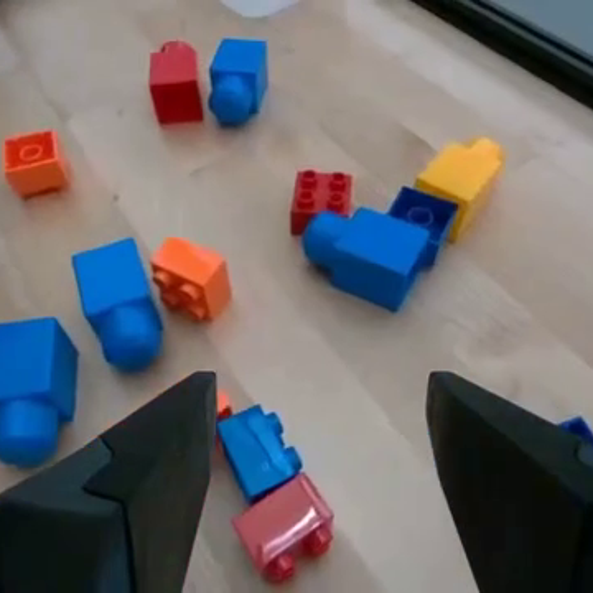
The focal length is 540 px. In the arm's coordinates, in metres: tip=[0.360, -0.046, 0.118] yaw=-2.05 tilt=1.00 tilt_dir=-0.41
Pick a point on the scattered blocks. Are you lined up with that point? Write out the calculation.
Scattered blocks: at (122, 297)
Going straight down, the gripper lands at: (331, 515)
Offset right in the image ~ -0.089 m
Offset up in the image ~ 0.096 m
Image right, in the arm's axes = (cos(yaw), sin(yaw)) = (cos(-2.05), sin(-2.05)) = (-0.461, -0.887)
Image up, in the arm's axes = (-sin(yaw), cos(yaw)) = (0.887, -0.461)
Move = offset right * image right + offset up * image up = -0.089 * (-0.461, -0.887) + 0.096 * (0.887, -0.461) = (0.126, 0.035) m
Target = tip + move = (0.360, -0.046) + (0.126, 0.035) = (0.486, -0.011) m
Length of the move = sqrt(0.126**2 + 0.035**2) = 0.131 m
Lined up (within 0.02 m)? 0.131 >= 0.02, so no
